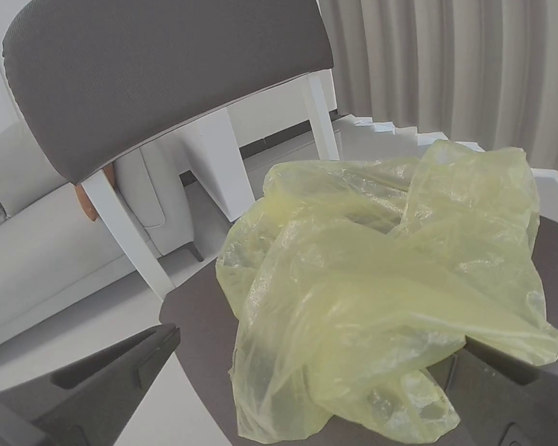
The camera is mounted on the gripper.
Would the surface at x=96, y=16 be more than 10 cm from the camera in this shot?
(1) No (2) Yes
(2) Yes
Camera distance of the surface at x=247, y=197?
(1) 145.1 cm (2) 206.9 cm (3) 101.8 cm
(3) 101.8 cm
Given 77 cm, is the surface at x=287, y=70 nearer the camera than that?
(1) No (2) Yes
(2) Yes
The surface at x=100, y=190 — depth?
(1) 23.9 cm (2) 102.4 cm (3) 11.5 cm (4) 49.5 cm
(1) 23.9 cm
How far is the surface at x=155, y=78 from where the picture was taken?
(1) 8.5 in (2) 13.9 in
(1) 8.5 in
